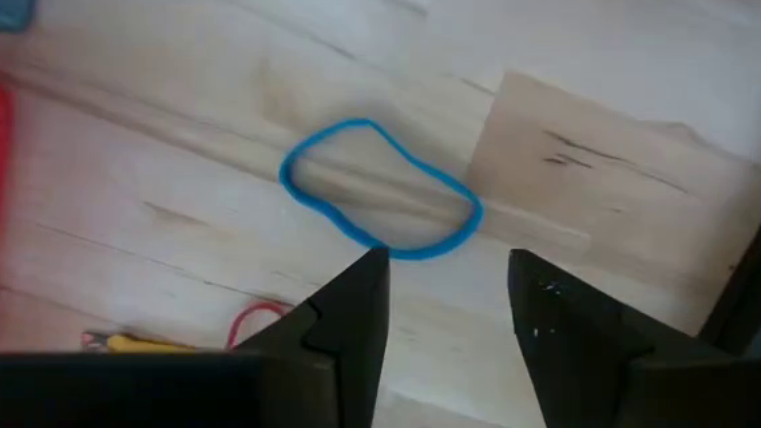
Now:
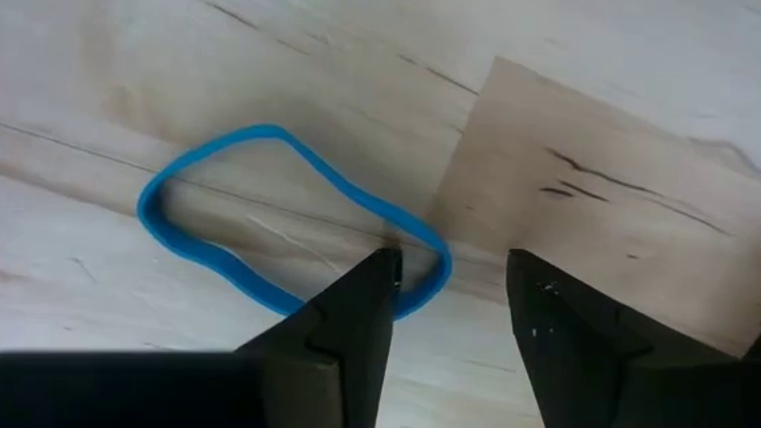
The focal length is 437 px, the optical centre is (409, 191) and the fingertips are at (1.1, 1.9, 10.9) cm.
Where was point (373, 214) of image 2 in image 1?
[428, 178]
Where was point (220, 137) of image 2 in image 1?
[329, 127]
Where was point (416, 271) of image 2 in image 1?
[456, 219]
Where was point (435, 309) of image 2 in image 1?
[469, 248]
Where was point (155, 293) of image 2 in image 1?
[284, 235]
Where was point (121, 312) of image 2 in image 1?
[261, 248]
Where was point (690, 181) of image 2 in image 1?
[655, 152]
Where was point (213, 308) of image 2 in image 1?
[322, 244]
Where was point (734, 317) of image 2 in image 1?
[709, 263]
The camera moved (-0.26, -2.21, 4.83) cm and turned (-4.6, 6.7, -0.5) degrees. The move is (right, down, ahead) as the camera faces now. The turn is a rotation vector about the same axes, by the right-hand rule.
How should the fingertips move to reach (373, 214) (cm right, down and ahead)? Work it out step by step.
In image 1: (428, 178)
Lens distortion: small
With the camera's turn undone = (428, 178) rotated by (4.6, -6.7, 0.5) degrees = (377, 143)
Shift in y = 143 - 214 = -71 px
Pixels from centre = 143 - 191 = -48 px
Depth = (focal length * move down - pixels from centre * move ahead) / shift = (437 * (-2.21) - (-48) * 4.83) / (-71) = (-965.77 - (-231.84)) / (-71) = -733.93 / (-71) = 10.3 cm
Right of the camera = (x - centre x) * depth / focal length = (373 - 409) * 10.3 / 437 = -0.8 cm
Down from the camera = (y - centre y) * depth / focal length = (214 - 191) * 10.3 / 437 = 0.5 cm
Offset = (right, down, depth) - fingertips = (-0.8, 0.5, 10.3) - (1.1, 1.9, 10.9) = (-1.9, -1.4, -0.6) cm
Between the fingers? maybe
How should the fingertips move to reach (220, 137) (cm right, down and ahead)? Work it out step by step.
In image 1: (329, 127)
Lens distortion: small
With the camera's turn undone = (329, 127) rotated by (4.6, -6.7, 0.5) degrees = (274, 87)
Shift in x = 274 - 220 = 54 px
Pixels from centre = 274 - 409 = -135 px
Depth = (focal length * move right - pixels from centre * move ahead) / shift = (437 * (-0.26) - (-135) * 4.83) / 54 = (-113.62 - (-652.05)) / 54 = 538.43 / 54 = 10.0 cm
Right of the camera = (x - centre x) * depth / focal length = (220 - 409) * 10.0 / 437 = -4.3 cm
Down from the camera = (y - centre y) * depth / focal length = (137 - 191) * 10.0 / 437 = -1.2 cm
Offset = (right, down, depth) - fingertips = (-4.3, -1.2, 10.0) - (1.1, 1.9, 10.9) = (-5.4, -3.1, -0.9) cm
Between the fingers? no
